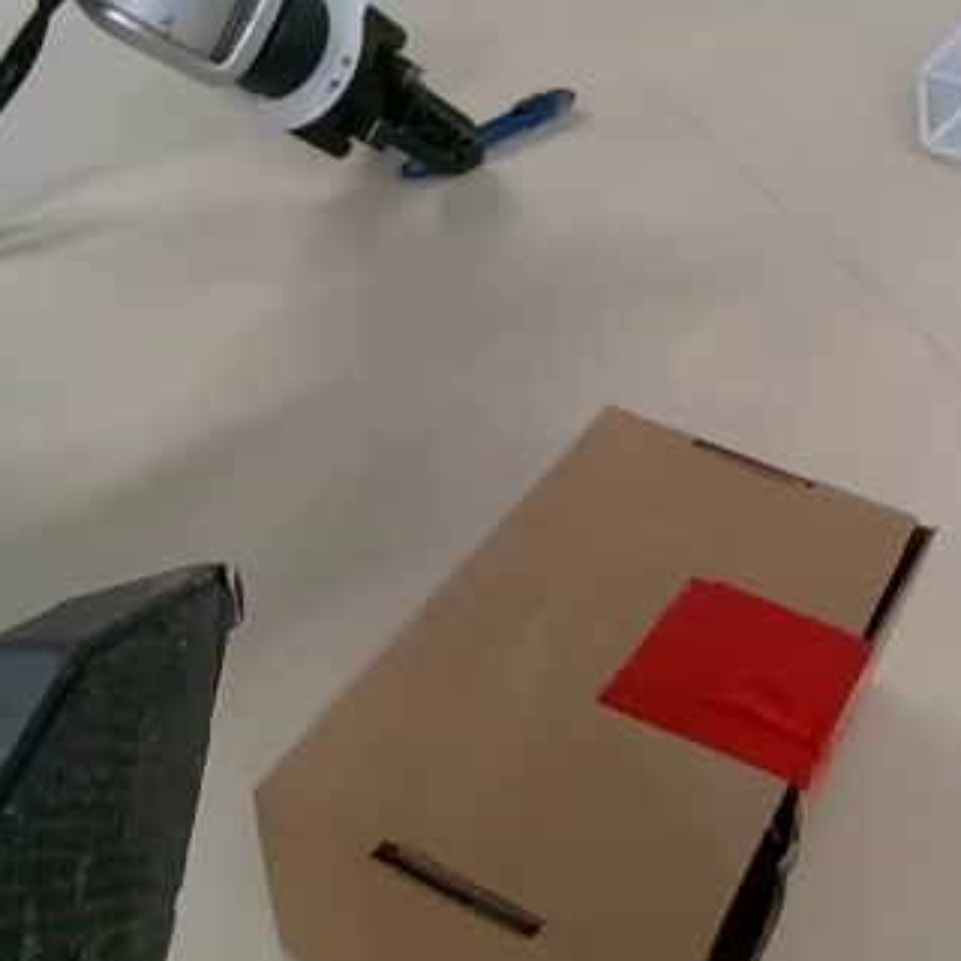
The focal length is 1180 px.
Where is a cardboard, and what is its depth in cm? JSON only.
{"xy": [542, 875], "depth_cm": 20.6}
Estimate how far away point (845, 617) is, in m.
0.259
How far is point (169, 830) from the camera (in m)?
0.086
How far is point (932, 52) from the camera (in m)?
0.700
